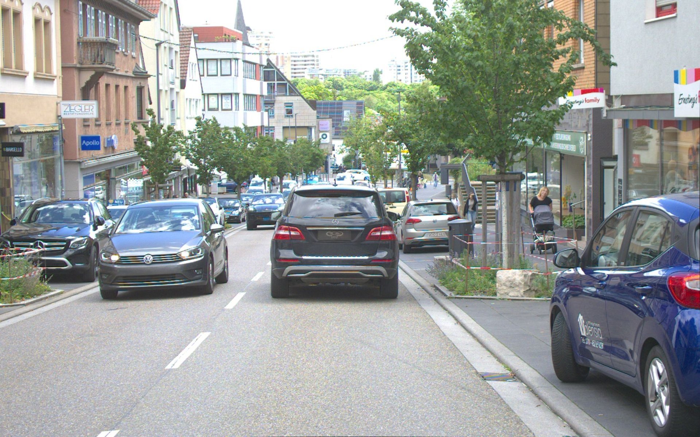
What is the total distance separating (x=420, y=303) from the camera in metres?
18.1

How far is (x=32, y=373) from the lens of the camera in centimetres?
1119

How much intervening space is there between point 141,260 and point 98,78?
28.4 meters

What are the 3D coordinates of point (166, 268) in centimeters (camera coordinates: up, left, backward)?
(-85, 283, -1952)

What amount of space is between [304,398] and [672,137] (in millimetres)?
16195

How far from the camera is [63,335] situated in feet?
46.9

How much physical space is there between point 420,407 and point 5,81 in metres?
27.9

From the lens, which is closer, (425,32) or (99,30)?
(425,32)

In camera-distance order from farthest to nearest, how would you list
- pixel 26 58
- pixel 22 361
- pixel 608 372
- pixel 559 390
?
pixel 26 58, pixel 22 361, pixel 559 390, pixel 608 372

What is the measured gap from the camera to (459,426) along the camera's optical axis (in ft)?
27.1

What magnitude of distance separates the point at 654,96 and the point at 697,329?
60.3 feet

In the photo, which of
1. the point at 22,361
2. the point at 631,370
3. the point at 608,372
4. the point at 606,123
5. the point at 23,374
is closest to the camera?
the point at 631,370

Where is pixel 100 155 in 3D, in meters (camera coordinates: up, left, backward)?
(2.23, 9.46, -47.90)

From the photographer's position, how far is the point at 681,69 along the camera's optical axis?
23399mm

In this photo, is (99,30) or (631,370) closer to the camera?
(631,370)

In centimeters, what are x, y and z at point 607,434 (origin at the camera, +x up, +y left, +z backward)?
(-139, -166, -794)

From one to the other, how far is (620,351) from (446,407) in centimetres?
133

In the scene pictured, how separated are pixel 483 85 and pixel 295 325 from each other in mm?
6613

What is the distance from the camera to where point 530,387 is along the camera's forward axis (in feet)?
33.4

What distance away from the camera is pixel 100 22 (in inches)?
1895

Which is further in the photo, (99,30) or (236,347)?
(99,30)

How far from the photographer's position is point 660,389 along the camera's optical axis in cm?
756

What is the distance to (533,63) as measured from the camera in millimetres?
18609
